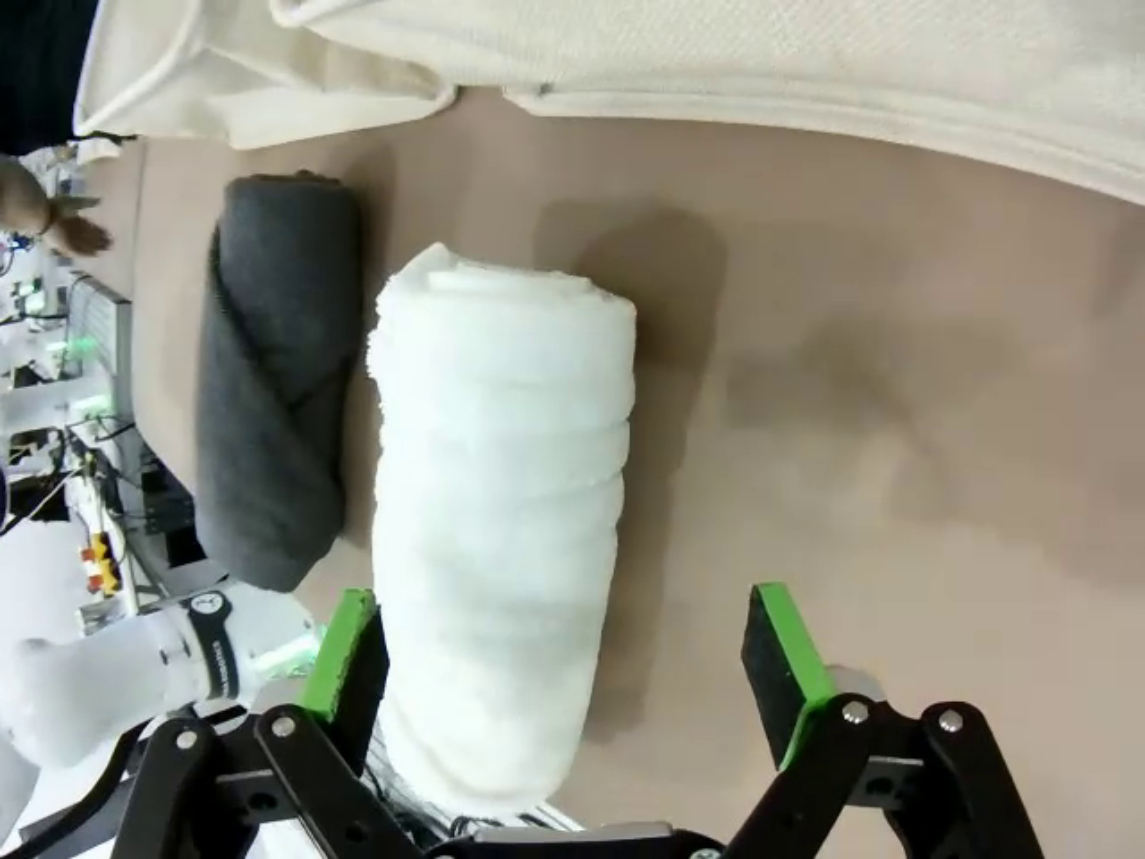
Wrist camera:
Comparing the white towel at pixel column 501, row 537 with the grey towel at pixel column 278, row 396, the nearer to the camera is the white towel.
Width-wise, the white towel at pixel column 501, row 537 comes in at 8.2 cm.
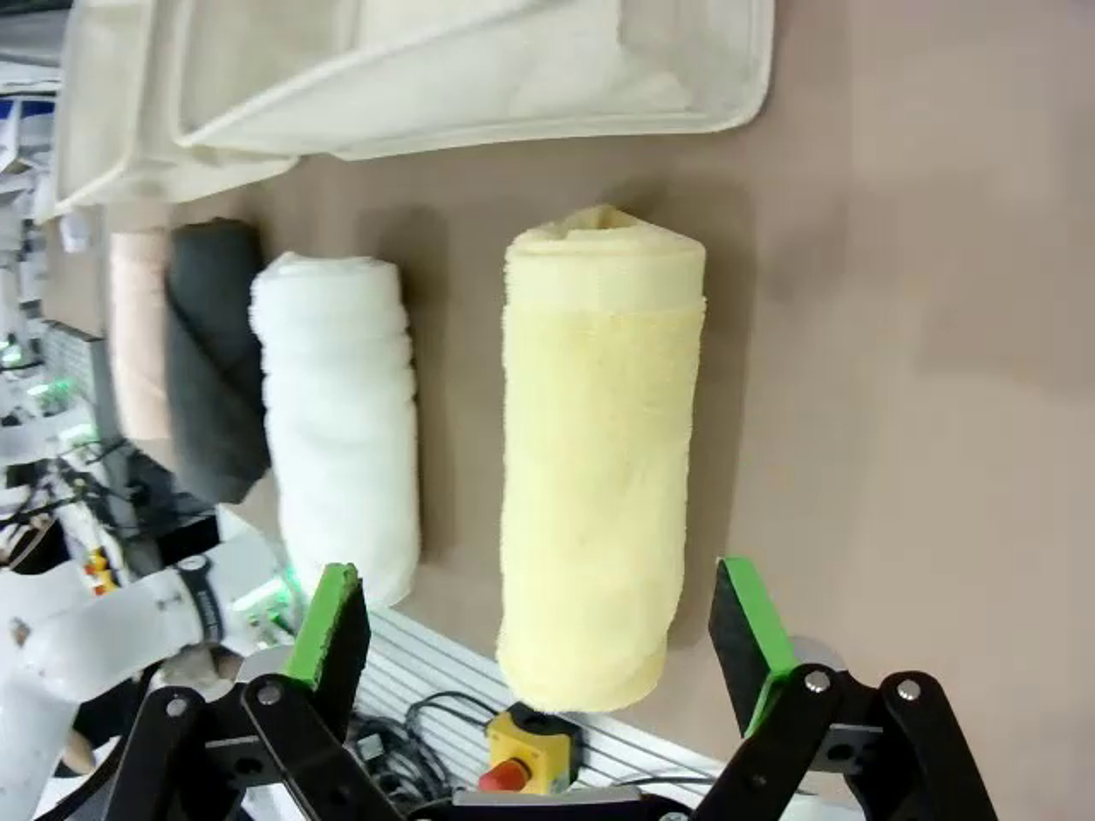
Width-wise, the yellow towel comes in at 7.4 cm.
